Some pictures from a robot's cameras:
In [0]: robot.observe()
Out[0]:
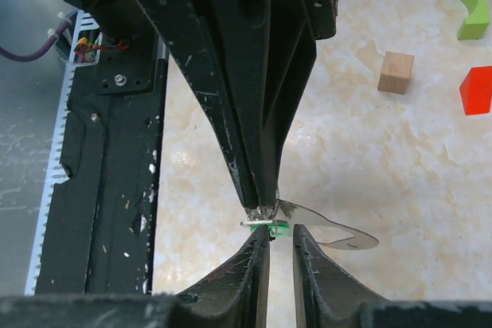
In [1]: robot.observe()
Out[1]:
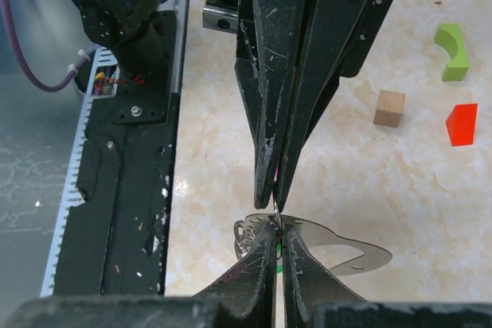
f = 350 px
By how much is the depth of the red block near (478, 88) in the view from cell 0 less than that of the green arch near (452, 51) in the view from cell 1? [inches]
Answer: 3.9 in
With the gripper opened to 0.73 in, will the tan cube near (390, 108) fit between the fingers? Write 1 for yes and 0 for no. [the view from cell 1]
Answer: 0
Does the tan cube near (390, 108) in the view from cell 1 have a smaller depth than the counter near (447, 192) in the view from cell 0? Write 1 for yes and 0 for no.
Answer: 0
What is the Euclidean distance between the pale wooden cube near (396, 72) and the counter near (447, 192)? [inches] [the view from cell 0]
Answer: 5.2 in
